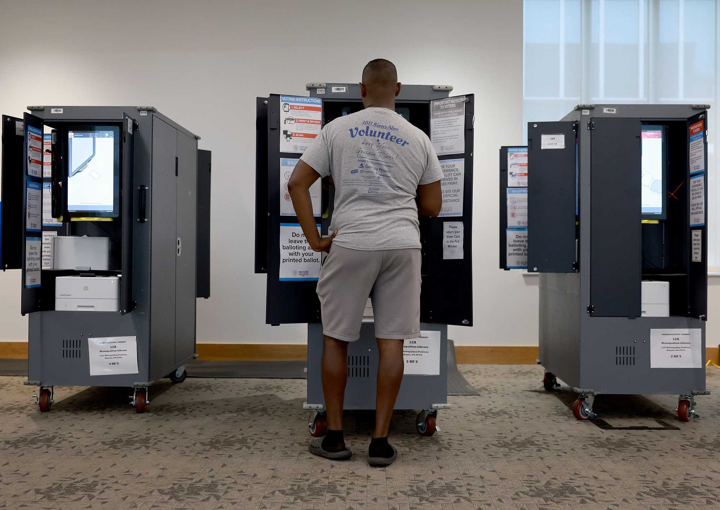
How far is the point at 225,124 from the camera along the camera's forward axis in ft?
14.2

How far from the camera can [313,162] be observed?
6.75ft

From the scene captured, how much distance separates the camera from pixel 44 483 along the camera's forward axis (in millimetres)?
1873

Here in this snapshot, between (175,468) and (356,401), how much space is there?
0.81 metres

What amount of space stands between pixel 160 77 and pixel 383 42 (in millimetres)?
1852

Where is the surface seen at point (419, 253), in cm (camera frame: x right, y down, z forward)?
(24, -1, 213)

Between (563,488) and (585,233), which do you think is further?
(585,233)

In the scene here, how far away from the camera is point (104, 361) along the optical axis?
2.84 meters

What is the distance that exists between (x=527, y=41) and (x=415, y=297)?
3130 millimetres

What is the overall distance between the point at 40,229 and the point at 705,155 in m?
3.44

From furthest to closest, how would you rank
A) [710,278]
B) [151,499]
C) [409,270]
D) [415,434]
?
[710,278] → [415,434] → [409,270] → [151,499]

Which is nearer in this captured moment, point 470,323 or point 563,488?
point 563,488

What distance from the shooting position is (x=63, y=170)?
2.77m

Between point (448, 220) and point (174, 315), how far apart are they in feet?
5.97

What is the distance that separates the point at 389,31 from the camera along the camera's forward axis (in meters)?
4.30

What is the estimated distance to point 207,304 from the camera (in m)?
4.35

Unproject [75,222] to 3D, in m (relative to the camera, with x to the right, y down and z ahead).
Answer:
(-1.64, -0.19, 3.03)

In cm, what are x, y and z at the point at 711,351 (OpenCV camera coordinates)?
(280, 77, 420)

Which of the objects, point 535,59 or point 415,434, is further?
point 535,59

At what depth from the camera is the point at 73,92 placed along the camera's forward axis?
4.35 metres

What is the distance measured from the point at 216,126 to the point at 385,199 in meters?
2.76

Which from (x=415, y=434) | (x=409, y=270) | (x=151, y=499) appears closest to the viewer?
(x=151, y=499)

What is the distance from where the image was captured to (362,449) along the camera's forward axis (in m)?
2.27
